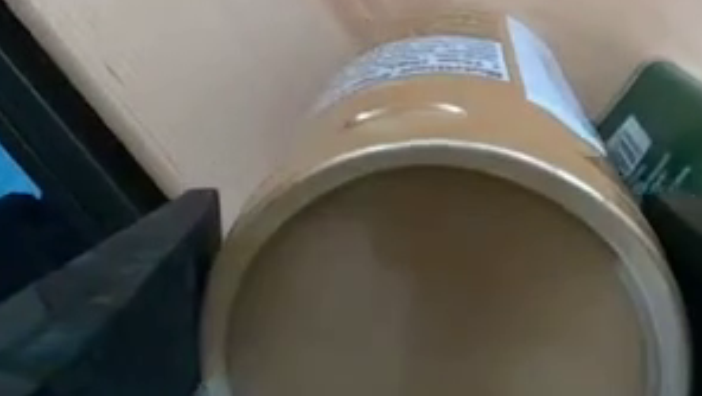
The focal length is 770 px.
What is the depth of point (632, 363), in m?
0.086
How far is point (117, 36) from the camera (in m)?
0.207
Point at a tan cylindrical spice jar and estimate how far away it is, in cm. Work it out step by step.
Pixel: (449, 340)
Opposite edges: (217, 264), (665, 264)
Size in pixels = 665 - 217 = 448 px
Physical size ≈ 5.0 cm
Distance from the camera = focal length · physical size / size in pixels = 770 · 5.0 / 448 = 8.6 cm
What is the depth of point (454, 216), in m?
0.085
